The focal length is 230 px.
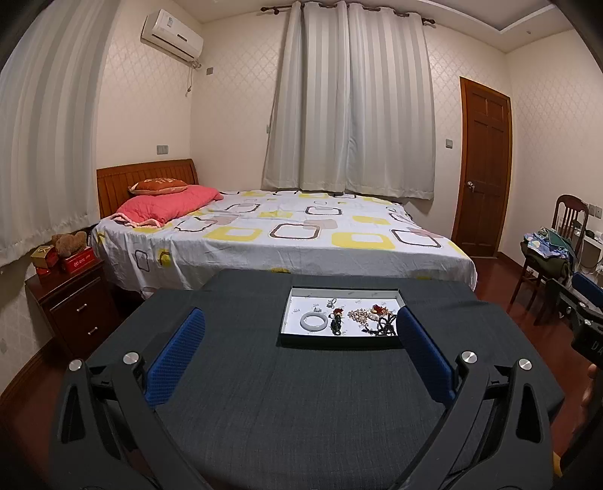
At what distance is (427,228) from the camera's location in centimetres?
221.3

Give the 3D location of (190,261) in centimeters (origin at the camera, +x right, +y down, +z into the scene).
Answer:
(-48.0, 7.6, 93.1)

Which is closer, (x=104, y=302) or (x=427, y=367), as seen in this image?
(x=427, y=367)

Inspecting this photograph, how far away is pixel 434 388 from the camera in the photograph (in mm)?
64

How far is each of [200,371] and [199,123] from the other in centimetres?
249.3

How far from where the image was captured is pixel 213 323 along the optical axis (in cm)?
54.5

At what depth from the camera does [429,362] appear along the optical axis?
0.072 m

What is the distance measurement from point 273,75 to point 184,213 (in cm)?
164.2

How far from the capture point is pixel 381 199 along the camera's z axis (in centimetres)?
210.7

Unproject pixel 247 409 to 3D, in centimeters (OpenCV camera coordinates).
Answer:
(-9.5, 29.0, 32.4)

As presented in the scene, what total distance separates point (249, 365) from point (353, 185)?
77.17 inches

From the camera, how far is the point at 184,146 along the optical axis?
2.107 meters

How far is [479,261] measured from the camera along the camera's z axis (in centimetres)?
214.0

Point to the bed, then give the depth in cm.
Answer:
[264, 234], 103.3 cm

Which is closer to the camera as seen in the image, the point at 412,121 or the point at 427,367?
the point at 427,367

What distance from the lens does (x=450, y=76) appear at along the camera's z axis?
1.596 metres

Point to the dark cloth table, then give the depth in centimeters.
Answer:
(264, 396), 35.5 centimeters

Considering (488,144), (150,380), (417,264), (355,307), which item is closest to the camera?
(150,380)

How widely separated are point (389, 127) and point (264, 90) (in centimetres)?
127.5
